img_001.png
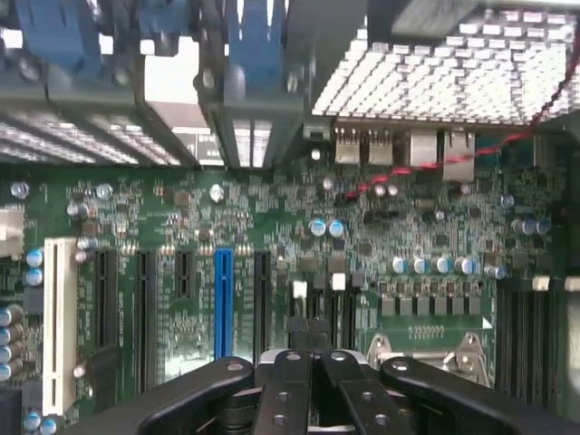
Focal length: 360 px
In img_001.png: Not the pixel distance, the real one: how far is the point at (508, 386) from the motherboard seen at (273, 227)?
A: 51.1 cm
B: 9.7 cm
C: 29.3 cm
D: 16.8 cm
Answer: D
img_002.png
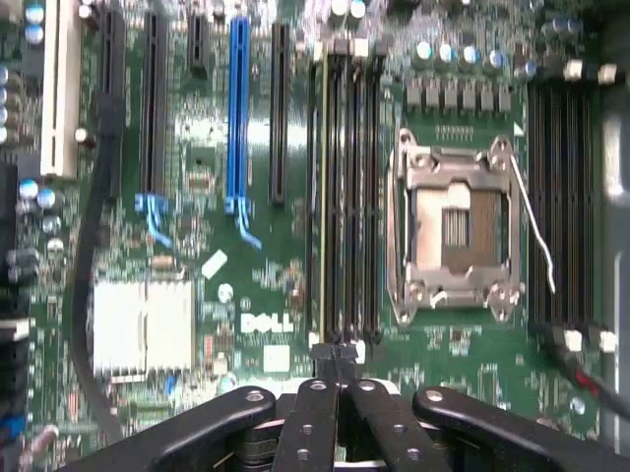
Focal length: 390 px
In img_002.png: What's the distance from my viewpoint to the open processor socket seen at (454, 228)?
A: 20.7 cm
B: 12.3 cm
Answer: A
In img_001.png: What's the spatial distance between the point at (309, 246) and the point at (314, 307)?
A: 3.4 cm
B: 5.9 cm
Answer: A
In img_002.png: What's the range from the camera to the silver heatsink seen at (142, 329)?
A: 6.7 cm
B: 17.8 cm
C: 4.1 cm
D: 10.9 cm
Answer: B
